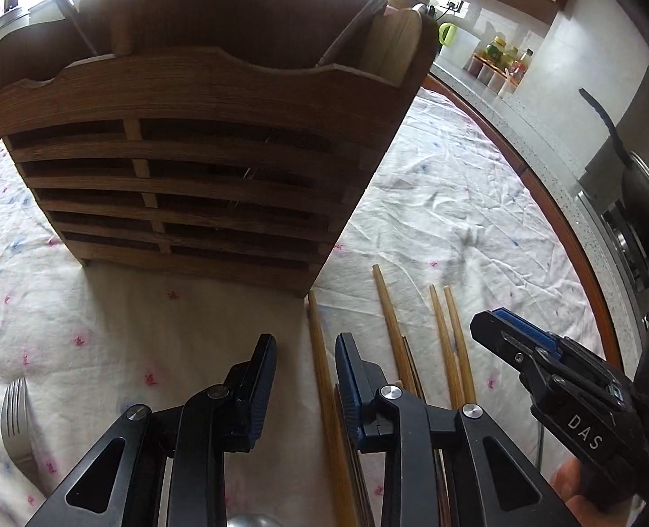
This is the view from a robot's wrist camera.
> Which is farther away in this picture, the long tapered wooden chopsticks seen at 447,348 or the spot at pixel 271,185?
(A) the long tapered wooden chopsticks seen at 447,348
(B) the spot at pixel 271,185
(A) the long tapered wooden chopsticks seen at 447,348
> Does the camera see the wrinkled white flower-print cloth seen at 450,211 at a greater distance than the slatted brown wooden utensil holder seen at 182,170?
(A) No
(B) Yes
(B) Yes
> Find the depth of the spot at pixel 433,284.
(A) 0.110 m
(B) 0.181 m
(B) 0.181 m
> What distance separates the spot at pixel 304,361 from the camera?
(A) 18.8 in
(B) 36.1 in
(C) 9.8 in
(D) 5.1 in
(D) 5.1 in
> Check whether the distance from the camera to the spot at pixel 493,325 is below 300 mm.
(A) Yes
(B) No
(A) Yes
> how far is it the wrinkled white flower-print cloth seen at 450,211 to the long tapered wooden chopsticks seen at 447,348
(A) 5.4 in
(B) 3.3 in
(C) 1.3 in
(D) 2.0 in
(A) 5.4 in
